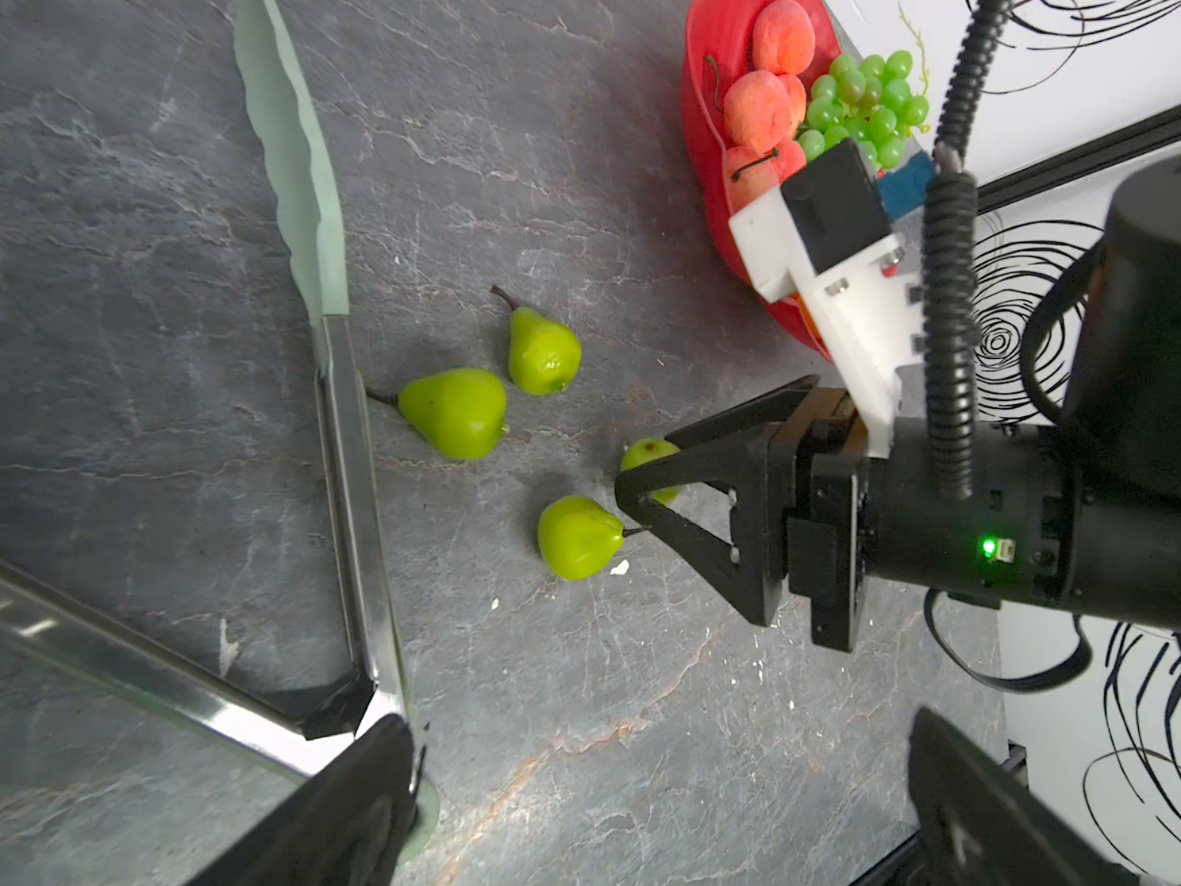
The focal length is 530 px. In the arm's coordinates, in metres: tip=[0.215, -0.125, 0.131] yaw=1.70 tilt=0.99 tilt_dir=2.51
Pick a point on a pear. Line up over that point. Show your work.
Pear: pixel (544, 343)
Going straight down, the gripper lands at: (394, 640)
Offset right in the image ≈ 0.038 m
Offset up in the image ≈ 0.101 m
Image right, in the arm's axes = (cos(yaw), sin(yaw)) = (cos(1.70), sin(1.70)) = (-0.129, 0.992)
Image up, in the arm's axes = (-sin(yaw), cos(yaw)) = (-0.992, -0.129)
Move = offset right * image right + offset up * image up = 0.038 * (-0.129, 0.992) + 0.101 * (-0.992, -0.129) = (-0.105, 0.025) m
Goal = tip + move = (0.215, -0.125) + (-0.105, 0.025) = (0.110, -0.100) m
Length of the move = sqrt((-0.105)^2 + 0.025^2) = 0.108 m
Lined up before moving (within 0.02 m)? 0.108 >= 0.02, so no
